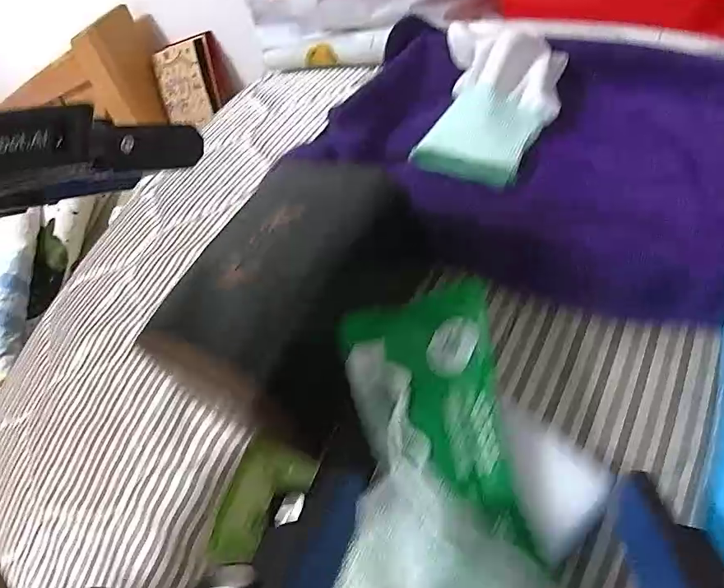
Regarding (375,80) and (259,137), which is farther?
(259,137)

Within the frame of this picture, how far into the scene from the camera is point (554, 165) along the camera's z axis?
0.892 feet

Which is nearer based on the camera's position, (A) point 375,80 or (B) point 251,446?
(B) point 251,446

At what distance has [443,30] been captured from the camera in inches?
14.80

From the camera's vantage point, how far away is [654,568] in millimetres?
73

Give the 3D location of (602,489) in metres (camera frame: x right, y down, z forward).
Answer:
(0.072, 0.060, 0.135)

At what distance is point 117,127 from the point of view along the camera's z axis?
15.8 centimetres

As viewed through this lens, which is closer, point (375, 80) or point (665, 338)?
point (665, 338)

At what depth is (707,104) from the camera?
0.857ft

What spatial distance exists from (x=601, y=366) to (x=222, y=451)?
180 mm

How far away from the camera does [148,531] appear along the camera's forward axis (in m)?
0.220

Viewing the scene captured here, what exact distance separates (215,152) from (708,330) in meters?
0.425

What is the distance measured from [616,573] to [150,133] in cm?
22.9

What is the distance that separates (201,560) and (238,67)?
812 millimetres

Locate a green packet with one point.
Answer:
(455,383)

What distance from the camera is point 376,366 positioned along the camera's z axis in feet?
0.585

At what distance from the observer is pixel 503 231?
210 millimetres

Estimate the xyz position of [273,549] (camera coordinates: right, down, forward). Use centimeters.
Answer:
(-1.8, 4.3, 8.0)
